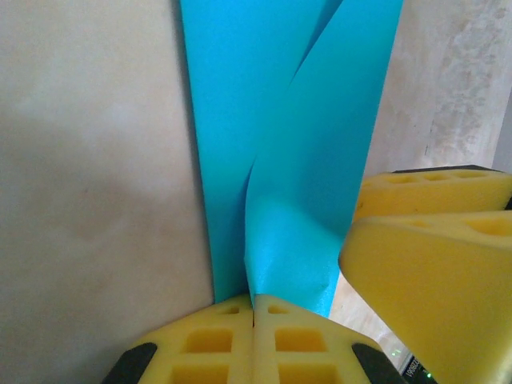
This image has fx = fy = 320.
In this picture, how far from the camera is the teal paper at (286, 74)?
A. 4.0 cm B. 7.7 cm C. 14.8 cm
B.

pointing at the teal paper: required horizontal and vertical move
A. 0.8 cm right and 6.5 cm down B. 0.8 cm right and 6.5 cm up
B.

